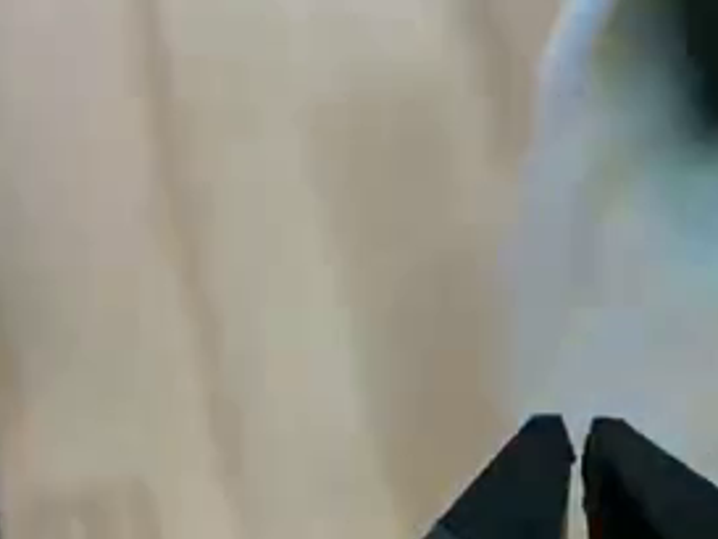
What's the z-distance of point [519, 285] from the camera? Reply in plain English.
Depth: 0.204 m.

how far away is point [211, 524] from the camera in this shot
Reply in plain English.
Roughly 0.212 m from the viewpoint.

Which sits closer to the camera, point [703, 519] or point [314, 106], in this frame? Reply in plain English.
That would be point [703, 519].

Measure the straight-line distance from point [519, 285] to point [703, 519]. Reply in plain English.
I'd say 0.135 m.

Quick check: how far is point [211, 524] from point [314, 106]? Reply in plain English.
Just about 0.104 m.

What is the distance between the camera and point [477, 358]? Reply in plain English.
The depth is 0.204 m.

Point [477, 358] and point [698, 408]: distance? Reply in plain English.
Roughly 0.055 m.

